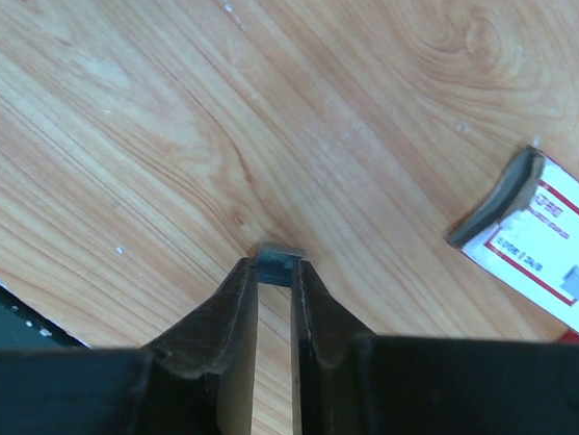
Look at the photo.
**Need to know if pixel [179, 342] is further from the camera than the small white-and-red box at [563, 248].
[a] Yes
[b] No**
b

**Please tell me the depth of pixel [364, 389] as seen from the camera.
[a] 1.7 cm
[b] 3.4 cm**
b

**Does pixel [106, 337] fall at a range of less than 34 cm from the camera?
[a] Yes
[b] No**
a

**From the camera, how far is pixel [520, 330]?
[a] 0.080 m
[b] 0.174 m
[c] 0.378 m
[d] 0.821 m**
b

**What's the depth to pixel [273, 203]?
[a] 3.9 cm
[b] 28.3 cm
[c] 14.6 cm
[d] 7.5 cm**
c

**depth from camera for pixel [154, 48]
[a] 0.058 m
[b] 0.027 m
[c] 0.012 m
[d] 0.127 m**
d

